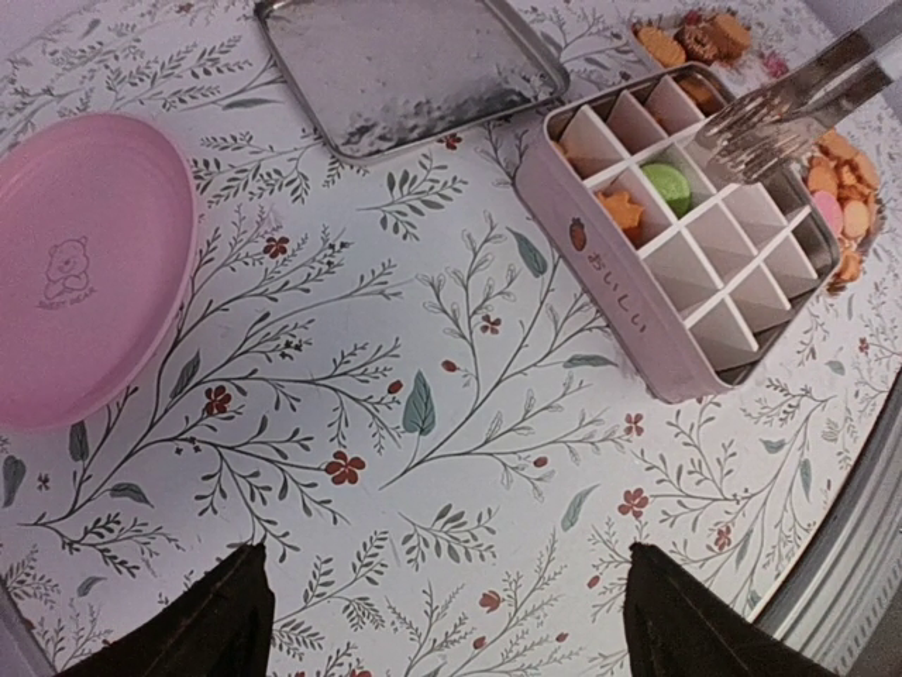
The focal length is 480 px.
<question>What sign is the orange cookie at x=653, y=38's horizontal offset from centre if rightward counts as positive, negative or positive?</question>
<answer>Positive.</answer>
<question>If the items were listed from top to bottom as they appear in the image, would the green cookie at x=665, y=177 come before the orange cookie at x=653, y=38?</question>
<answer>No.</answer>
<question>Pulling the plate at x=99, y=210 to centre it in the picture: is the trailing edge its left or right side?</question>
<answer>Left.</answer>
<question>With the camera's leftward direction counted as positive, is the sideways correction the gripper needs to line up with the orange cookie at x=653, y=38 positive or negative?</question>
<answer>Negative.</answer>
